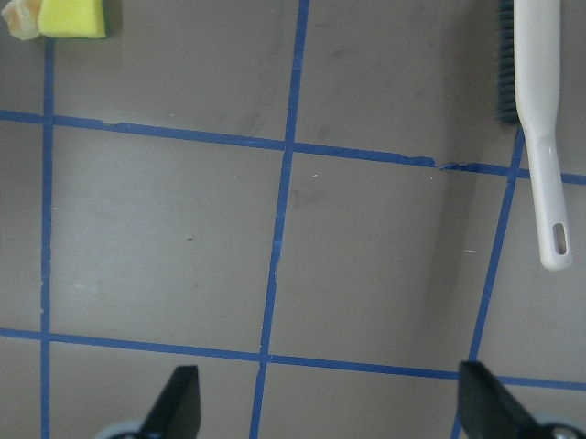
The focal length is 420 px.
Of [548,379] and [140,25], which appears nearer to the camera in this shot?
[140,25]

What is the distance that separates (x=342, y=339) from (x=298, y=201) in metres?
0.17

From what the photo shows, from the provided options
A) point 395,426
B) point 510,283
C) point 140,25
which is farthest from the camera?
point 395,426

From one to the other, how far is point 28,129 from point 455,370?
0.54m

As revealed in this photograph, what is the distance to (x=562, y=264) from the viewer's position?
37.3 cm

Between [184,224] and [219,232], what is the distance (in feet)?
0.12

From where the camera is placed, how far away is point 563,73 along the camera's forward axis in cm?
42.9

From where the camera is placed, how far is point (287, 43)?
41.9 cm

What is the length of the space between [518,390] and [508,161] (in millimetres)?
272

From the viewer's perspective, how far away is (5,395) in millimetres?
489

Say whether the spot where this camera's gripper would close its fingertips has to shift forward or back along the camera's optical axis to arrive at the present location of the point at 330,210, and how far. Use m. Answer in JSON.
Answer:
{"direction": "forward", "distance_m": 0.293}

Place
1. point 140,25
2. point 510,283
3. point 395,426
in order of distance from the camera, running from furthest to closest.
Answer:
point 395,426
point 510,283
point 140,25

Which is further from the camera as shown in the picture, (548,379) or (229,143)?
(548,379)

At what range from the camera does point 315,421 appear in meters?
0.50

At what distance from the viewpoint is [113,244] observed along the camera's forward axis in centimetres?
45.6

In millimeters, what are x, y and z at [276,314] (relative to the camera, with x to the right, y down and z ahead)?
(-25, 109, 475)

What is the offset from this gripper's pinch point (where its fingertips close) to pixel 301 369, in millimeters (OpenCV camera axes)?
(-7, 117, 329)

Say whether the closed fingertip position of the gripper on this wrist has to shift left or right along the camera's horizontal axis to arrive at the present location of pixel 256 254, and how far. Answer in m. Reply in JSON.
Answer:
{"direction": "left", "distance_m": 0.056}

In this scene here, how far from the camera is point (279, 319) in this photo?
18.73 inches

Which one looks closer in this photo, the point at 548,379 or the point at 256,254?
the point at 256,254

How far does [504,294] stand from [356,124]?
0.25 meters

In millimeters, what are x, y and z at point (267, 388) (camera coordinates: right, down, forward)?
(-35, 200, 492)

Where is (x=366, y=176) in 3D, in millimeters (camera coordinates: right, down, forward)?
(72, -42, 446)

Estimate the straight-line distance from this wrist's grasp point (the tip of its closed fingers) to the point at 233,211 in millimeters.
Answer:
309

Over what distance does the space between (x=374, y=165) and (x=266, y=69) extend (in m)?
0.15

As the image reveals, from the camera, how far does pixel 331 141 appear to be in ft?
1.44

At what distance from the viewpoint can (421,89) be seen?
1.409ft
